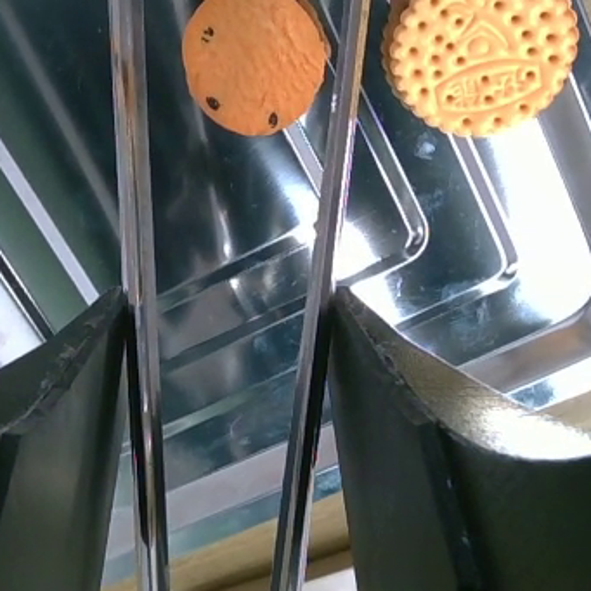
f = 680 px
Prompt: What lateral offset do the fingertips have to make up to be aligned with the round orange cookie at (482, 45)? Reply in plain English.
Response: Laterally, the round orange cookie at (482, 45) lies away from the gripper tips by 6.9 cm right.

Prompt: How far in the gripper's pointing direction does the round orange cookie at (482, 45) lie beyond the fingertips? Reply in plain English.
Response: Along the tool axis, the round orange cookie at (482, 45) sits beyond the tool tip by 7.3 cm.

